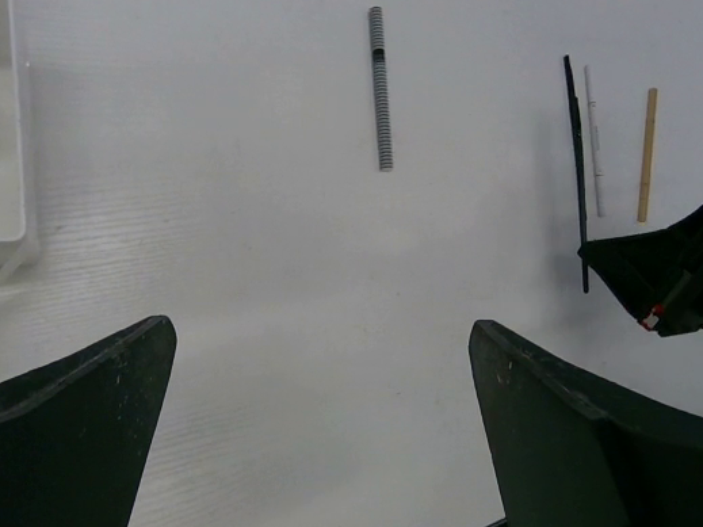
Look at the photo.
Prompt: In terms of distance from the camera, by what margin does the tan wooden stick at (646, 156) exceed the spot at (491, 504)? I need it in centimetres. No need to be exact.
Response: 14 centimetres

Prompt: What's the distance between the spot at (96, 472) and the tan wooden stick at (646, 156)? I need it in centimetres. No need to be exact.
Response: 60 centimetres

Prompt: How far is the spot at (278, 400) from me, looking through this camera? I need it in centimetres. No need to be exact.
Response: 35 centimetres

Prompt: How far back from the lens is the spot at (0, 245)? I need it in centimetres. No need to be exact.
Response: 21 centimetres

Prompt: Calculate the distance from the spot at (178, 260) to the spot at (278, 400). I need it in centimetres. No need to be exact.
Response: 11 centimetres

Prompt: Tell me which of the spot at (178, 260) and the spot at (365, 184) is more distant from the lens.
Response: the spot at (365, 184)

